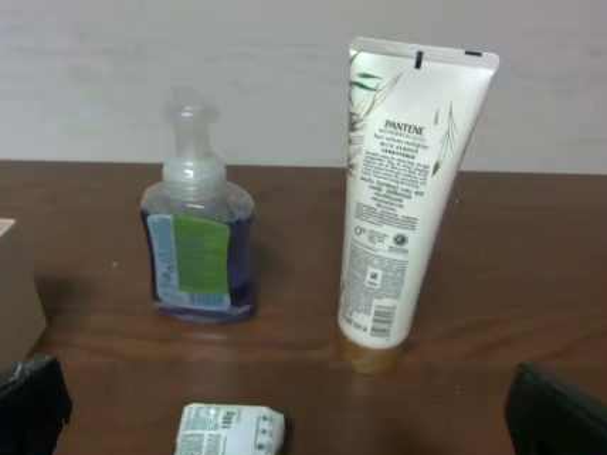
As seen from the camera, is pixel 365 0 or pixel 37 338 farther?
pixel 365 0

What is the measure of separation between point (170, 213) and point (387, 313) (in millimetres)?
155

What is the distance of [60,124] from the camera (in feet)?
1.864

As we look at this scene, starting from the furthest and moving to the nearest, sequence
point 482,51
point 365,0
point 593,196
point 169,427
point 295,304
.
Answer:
point 593,196
point 482,51
point 365,0
point 295,304
point 169,427

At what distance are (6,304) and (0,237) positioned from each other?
4.4 cm

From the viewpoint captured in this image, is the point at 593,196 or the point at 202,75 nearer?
the point at 202,75

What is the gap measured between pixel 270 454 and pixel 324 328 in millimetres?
132

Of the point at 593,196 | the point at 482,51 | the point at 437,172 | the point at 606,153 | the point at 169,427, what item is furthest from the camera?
the point at 606,153

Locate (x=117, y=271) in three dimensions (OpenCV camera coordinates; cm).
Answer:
(-16.6, 3.9, 40.0)

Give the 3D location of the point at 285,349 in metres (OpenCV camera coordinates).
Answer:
(-0.013, 0.088, 0.333)

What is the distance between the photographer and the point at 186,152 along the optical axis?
294 mm

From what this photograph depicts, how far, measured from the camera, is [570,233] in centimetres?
50.9

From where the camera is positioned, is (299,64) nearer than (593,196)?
Yes

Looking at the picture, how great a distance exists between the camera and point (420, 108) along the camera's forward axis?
23.4cm

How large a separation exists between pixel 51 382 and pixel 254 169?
1.725ft

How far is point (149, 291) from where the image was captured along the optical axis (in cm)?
37.9

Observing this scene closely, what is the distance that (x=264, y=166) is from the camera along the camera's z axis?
2.008 ft

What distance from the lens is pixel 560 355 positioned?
0.347 meters

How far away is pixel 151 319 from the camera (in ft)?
1.146

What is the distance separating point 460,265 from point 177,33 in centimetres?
39.8

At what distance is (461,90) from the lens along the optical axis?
22.6cm

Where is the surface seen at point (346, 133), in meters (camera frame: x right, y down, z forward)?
(0.055, -0.120, 0.597)
